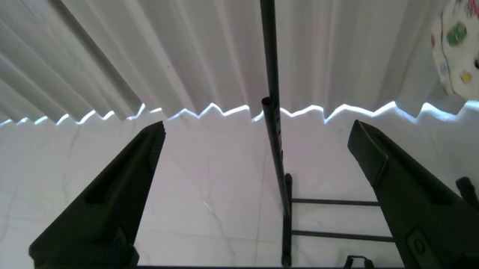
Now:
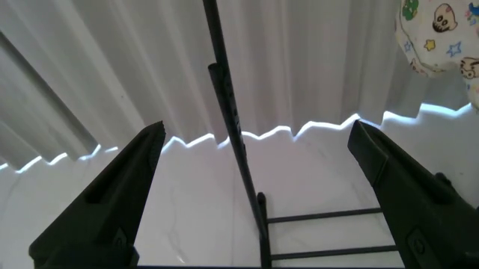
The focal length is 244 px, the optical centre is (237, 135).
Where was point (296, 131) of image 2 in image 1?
[328, 113]
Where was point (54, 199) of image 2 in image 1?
[108, 153]
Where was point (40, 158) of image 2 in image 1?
[94, 112]
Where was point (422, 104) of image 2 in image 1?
[468, 101]
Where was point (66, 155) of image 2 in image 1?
[114, 113]
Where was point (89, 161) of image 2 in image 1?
[134, 121]
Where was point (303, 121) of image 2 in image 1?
[337, 103]
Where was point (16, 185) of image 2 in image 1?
[76, 137]
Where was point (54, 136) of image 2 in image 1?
[105, 97]
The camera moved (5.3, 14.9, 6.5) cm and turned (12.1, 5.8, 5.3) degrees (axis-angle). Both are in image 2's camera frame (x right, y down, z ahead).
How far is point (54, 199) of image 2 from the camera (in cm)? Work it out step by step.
Match in image 1: (108, 153)
Lens distortion: small
Without the rotation = (108, 153) rotated by (-12.1, -5.8, -5.3) degrees = (72, 224)
Parallax in y = 224 - 199 = 25 px
Pixels from centre = 224 - 135 = 89 px
Depth = (focal length * move down - pixels from centre * move ahead) / parallax = (244 * 14.9 - 89 * 6.5) / 25 = (3635.6 - 578.5) / 25 = 3057.1 / 25 = 122.3 cm
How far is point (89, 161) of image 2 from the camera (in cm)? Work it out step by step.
Match in image 1: (134, 121)
Lens distortion: small
Without the rotation = (134, 121) rotated by (-12.1, -5.8, -5.3) degrees = (103, 185)
Parallax in y = 185 - 161 = 24 px
Pixels from centre = 185 - 135 = 50 px
Depth = (focal length * move down - pixels from centre * move ahead) / parallax = (244 * 14.9 - 50 * 6.5) / 24 = (3635.6 - 325) / 24 = 3310.6 / 24 = 137.9 cm
